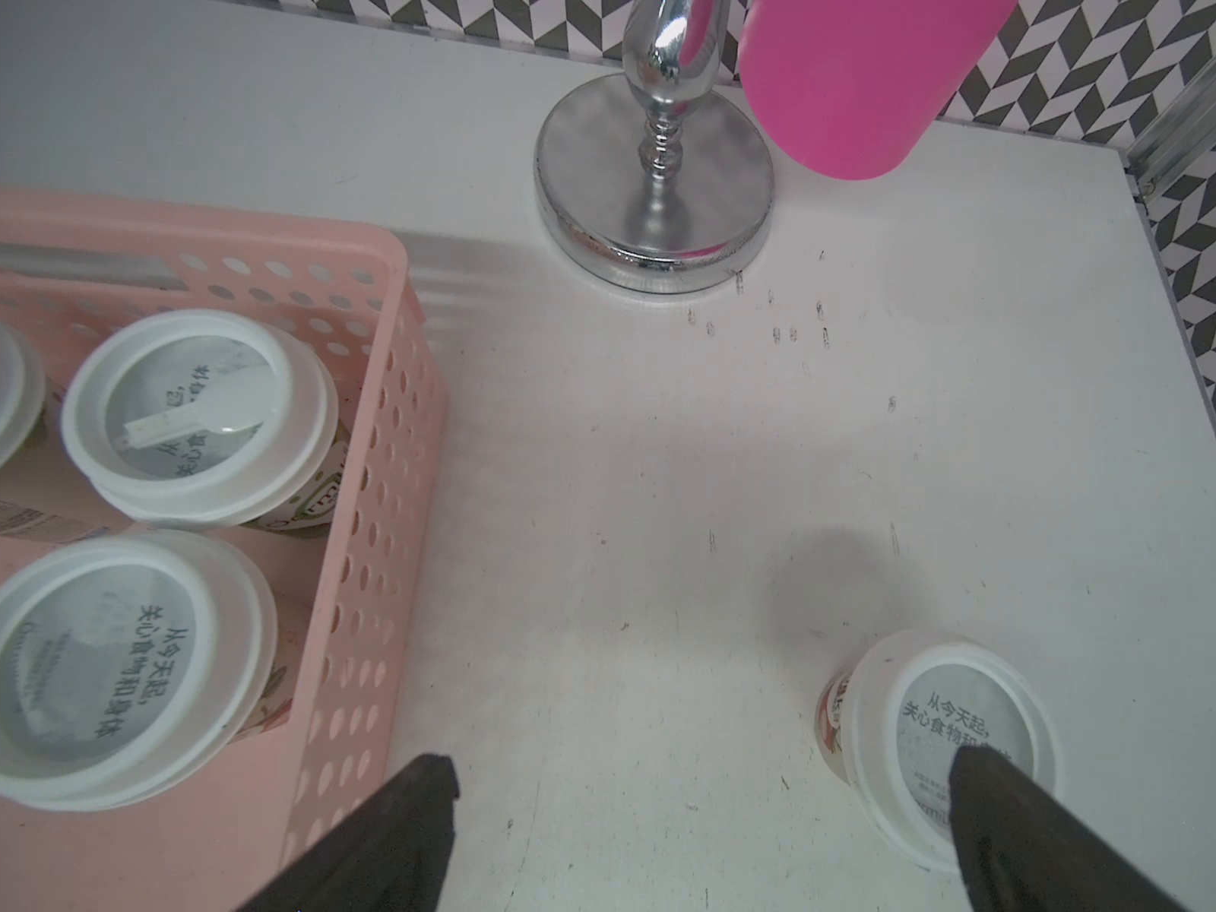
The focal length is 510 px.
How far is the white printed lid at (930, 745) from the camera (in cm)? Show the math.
Physical span ≈ 6.9 cm
Edges: (861, 798), (1022, 678)
Span in pixels = √((1022 - 861)² + (798 - 678)²) = 201 px
Distance = focal length × physical span / span in pixels = 510 × 6.9 / 201 = 17.5 cm
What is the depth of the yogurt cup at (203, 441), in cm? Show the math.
Physical span ≈ 7.0 cm
Edges: (200, 529), (209, 310)
Span in pixels = √((209 - 200)² + (529 - 310)²) = 219 px
Distance = focal length × physical span / span in pixels = 510 × 7.0 / 219 = 16.3 cm
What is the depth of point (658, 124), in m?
0.281
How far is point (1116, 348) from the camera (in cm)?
34.5
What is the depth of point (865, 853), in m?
0.224
